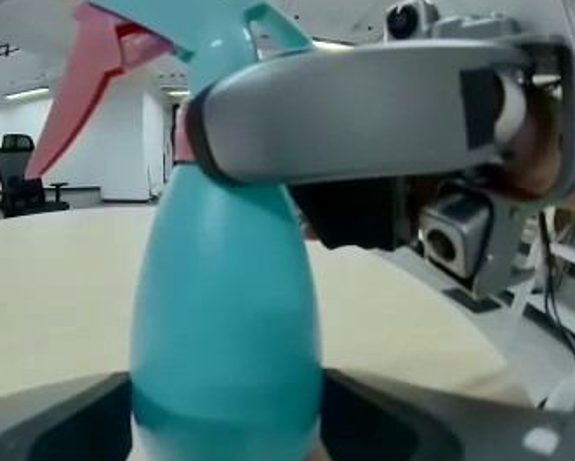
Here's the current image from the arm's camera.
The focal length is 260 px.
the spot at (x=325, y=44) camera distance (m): 3.05
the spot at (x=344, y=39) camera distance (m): 3.54
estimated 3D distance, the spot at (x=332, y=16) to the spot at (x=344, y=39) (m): 0.67
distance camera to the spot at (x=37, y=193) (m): 1.80
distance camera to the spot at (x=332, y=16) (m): 2.93
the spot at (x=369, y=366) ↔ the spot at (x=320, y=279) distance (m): 0.16
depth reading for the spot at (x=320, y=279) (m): 0.35
